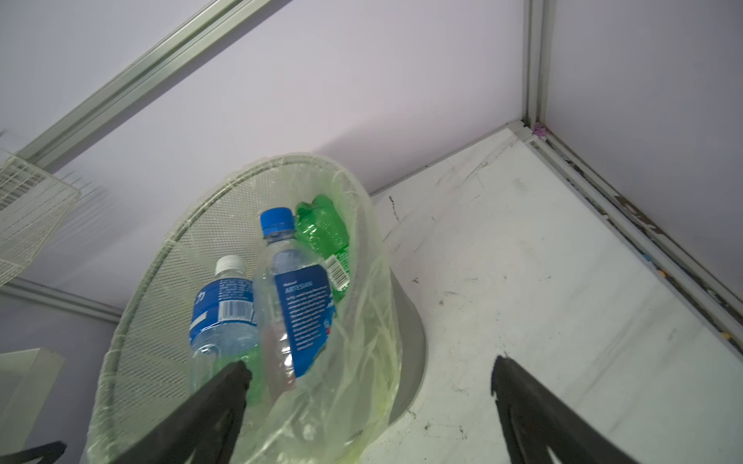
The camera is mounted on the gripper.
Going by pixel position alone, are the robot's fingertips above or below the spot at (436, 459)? Above
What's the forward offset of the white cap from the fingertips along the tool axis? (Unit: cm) Approximately 17.8 cm
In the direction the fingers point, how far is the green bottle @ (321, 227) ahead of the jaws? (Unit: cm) Approximately 18.8 cm
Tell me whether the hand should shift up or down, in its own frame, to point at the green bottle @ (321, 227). Down
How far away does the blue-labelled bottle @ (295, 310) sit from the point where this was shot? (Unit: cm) Approximately 20.5 cm
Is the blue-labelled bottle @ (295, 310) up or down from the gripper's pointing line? Down
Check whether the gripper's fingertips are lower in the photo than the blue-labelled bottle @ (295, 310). Yes
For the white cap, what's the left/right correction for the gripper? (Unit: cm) Left: 15.2 cm
